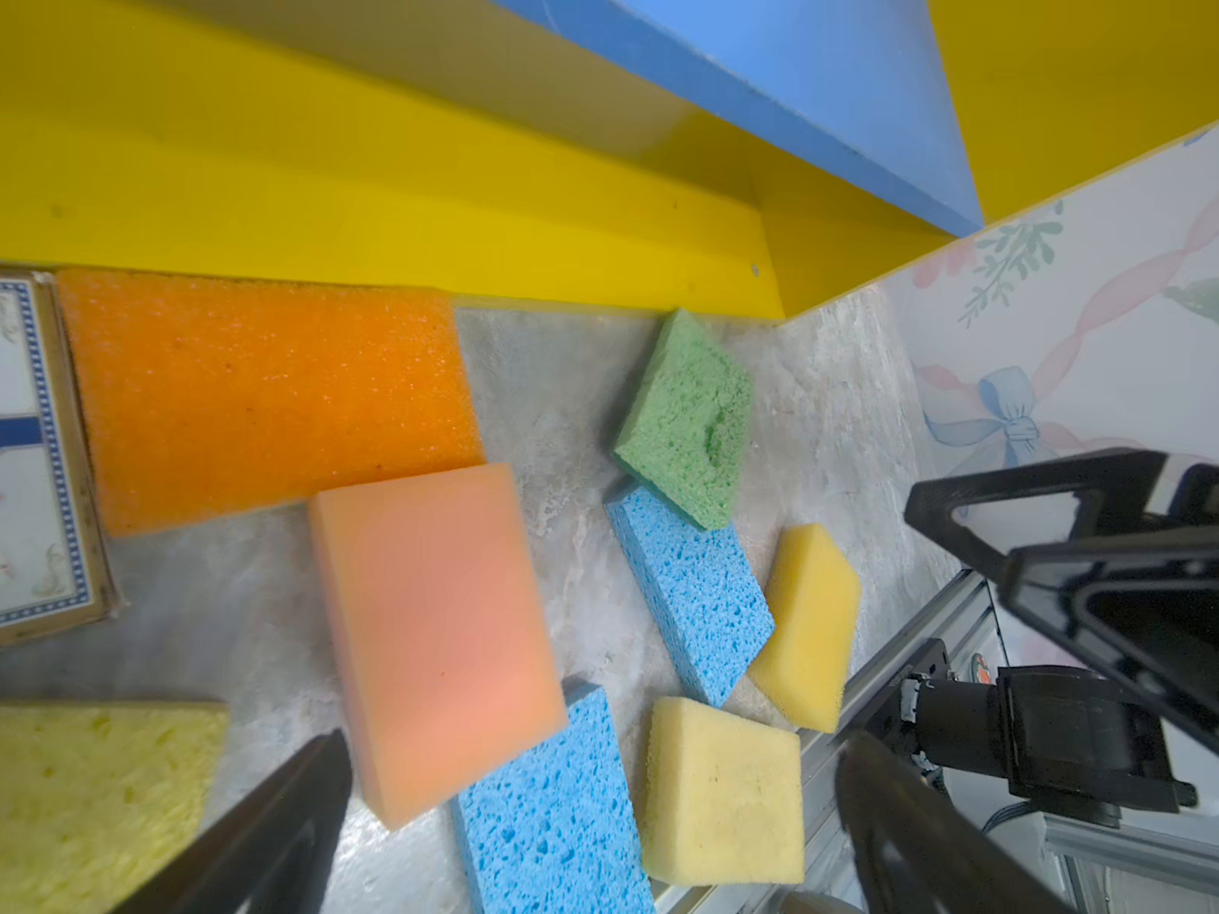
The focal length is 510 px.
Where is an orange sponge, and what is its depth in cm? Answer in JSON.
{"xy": [261, 394], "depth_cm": 16.2}
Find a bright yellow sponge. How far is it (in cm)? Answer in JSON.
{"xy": [814, 591], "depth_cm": 34.4}
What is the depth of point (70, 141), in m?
0.15
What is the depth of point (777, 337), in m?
0.42
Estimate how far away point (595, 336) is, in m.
0.29
